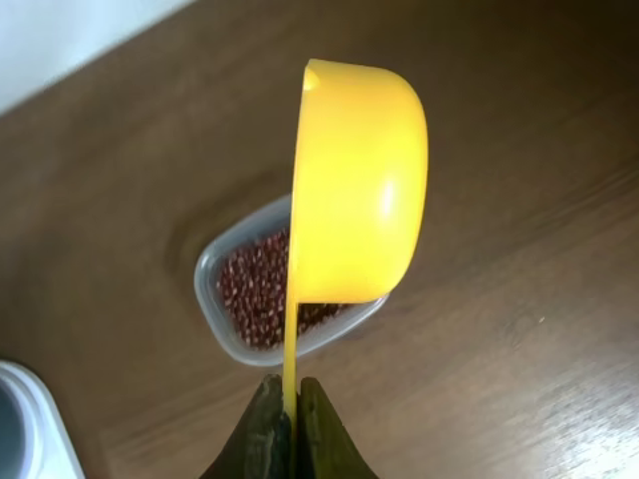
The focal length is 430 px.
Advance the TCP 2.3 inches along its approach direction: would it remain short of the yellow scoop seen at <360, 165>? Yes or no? No
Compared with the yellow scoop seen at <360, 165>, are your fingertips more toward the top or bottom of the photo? Bottom
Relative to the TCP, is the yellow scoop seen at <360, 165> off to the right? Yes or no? Yes
